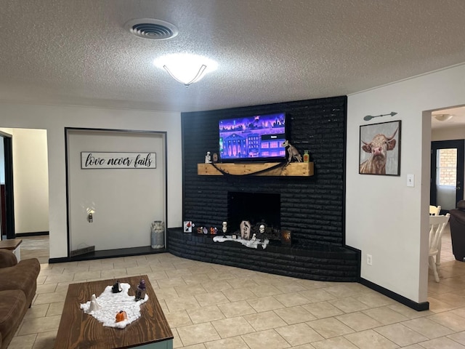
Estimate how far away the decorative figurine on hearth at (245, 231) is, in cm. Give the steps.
Opposite edges: (245, 220), (245, 239)
Real span ≈ 27.9 cm
Span in the image = 239 - 220 = 19 px
Focal length ≈ 320 px
Distance = focal length × real span / span in the image = 320 × 27.9 / 19 = 469.9 cm
